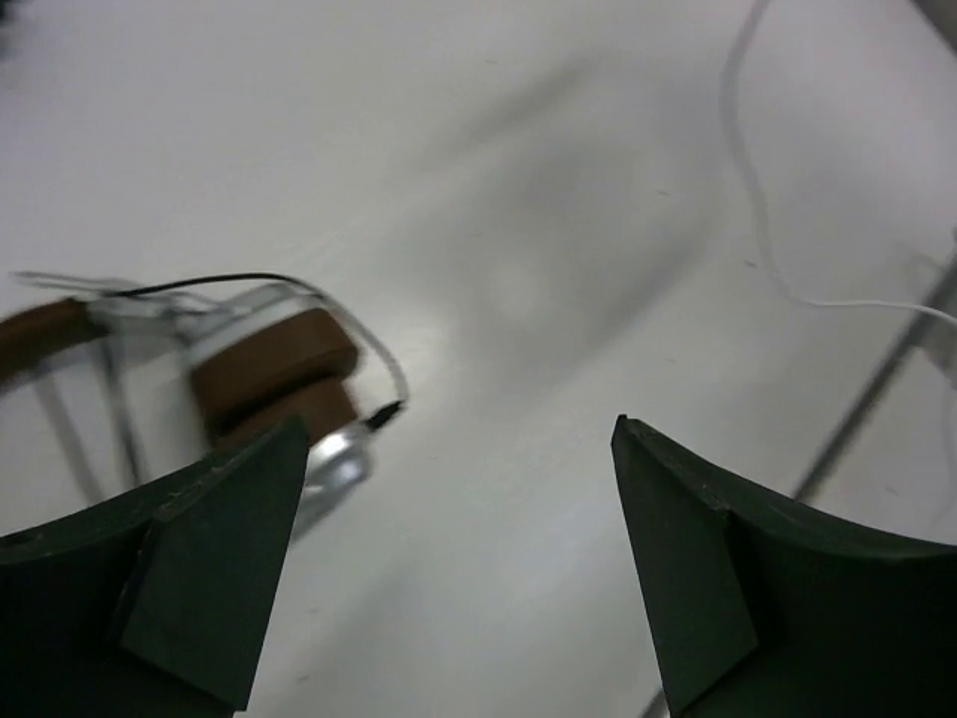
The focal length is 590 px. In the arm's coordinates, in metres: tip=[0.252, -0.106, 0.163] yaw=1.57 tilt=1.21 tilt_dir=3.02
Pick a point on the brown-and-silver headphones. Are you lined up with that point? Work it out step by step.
Brown-and-silver headphones: pixel (277, 374)
Spot straight below the gripper: (374, 492)
Gap right in the picture: about -0.049 m
Gap up in the picture: about 0.037 m
Picture right, in the arm's axes = (cos(yaw), sin(yaw)) = (cos(1.57), sin(1.57)) = (0.001, 1.000)
Picture up, in the arm's axes = (-sin(yaw), cos(yaw)) = (-1.000, 0.001)
Move = gap right * picture right + gap up * picture up = -0.049 * (0.001, 1.000) + 0.037 * (-1.000, 0.001) = (-0.037, -0.049) m
New position = tip + move = (0.252, -0.106) + (-0.037, -0.049) = (0.215, -0.155) m
Length of the move = sqrt((-0.037)^2 + (-0.049)^2) = 0.061 m
Lined up (within 0.02 m)? 0.061 >= 0.02, so no
